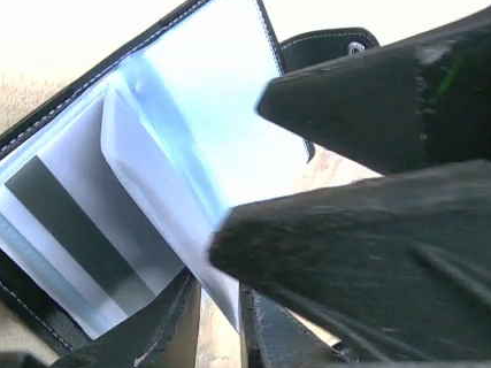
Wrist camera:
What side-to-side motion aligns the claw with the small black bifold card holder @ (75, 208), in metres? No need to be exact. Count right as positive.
-0.04
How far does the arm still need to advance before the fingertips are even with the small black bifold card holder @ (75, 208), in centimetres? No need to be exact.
1
